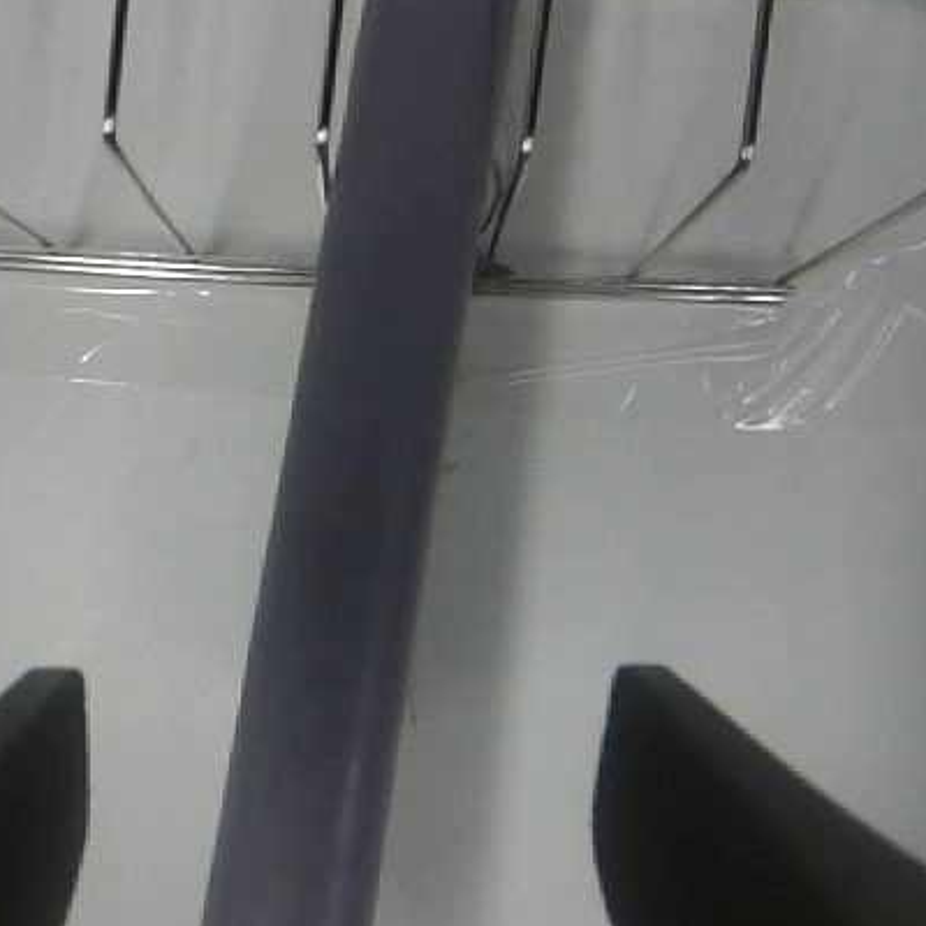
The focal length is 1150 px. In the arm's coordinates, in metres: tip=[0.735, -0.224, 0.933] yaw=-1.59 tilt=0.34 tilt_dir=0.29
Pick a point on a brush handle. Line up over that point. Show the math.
Brush handle: at (355, 519)
Going straight down, the gripper lands at: (384, 611)
Offset right in the picture ~ -0.005 m
Offset up in the picture ~ 0.017 m
Picture right, in the arm's axes = (cos(yaw), sin(yaw)) = (cos(-1.59), sin(-1.59)) = (-0.019, -1.000)
Picture up, in the arm's axes = (-sin(yaw), cos(yaw)) = (1.000, -0.019)
Move = offset right * picture right + offset up * picture up = -0.005 * (-0.019, -1.000) + 0.017 * (1.000, -0.019) = (0.017, 0.005) m
Target = tip + move = (0.735, -0.224) + (0.017, 0.005) = (0.752, -0.219) m
Length of the move = sqrt(0.017**2 + 0.005**2) = 0.018 m
Already lined up (within 0.02 m)? 0.018 < 0.02, so yes
